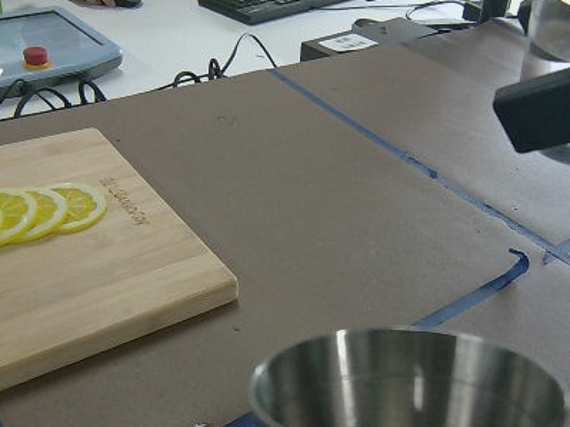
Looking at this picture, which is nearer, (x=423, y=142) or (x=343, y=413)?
(x=343, y=413)

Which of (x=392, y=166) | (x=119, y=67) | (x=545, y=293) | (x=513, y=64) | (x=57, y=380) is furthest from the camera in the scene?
(x=119, y=67)

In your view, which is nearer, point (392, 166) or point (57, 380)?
point (57, 380)

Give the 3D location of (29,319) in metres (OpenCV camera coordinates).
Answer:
(-0.145, 0.060, 0.389)

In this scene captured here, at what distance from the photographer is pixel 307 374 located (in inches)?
5.82

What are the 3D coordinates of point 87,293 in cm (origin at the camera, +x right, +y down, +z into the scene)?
(-11.8, 4.8, 41.0)

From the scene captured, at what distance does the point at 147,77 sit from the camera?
0.967 m

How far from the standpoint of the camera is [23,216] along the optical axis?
452 mm

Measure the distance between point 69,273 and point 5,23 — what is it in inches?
29.01

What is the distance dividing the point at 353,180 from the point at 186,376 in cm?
25.6

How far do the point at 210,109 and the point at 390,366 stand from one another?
1.773ft

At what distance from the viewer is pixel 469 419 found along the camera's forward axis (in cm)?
14.5

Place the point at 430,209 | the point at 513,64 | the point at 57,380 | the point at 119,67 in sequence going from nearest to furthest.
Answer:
the point at 57,380 < the point at 430,209 < the point at 513,64 < the point at 119,67

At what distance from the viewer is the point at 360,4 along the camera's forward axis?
4.422 ft

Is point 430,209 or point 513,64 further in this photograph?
point 513,64

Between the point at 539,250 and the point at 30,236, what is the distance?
1.204 ft

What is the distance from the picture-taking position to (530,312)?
1.451 ft

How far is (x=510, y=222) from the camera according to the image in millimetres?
535

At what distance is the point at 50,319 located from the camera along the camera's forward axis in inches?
15.35

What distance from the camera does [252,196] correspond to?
543 mm

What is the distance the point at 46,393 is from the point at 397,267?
0.798ft

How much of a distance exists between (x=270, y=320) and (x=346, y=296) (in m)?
0.057

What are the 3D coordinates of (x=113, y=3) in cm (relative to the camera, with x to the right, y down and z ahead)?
(-30.2, -37.1, 121.8)
